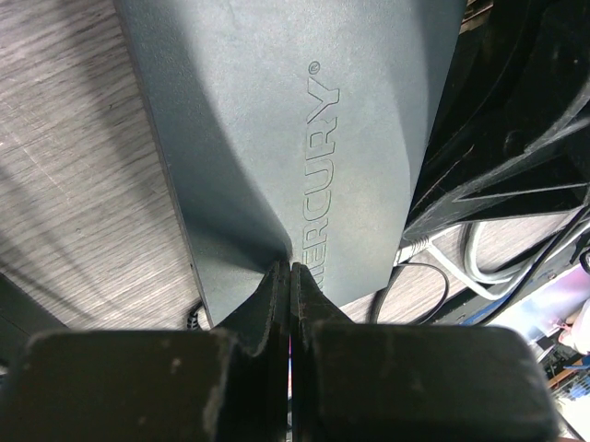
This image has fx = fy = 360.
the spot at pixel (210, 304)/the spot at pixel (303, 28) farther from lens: the spot at pixel (210, 304)
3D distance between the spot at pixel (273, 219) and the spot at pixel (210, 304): 46 mm
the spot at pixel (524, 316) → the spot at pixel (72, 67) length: 677 mm
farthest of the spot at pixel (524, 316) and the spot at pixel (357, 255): the spot at pixel (524, 316)
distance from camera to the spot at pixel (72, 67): 96 mm
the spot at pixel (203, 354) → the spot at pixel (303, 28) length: 86 mm
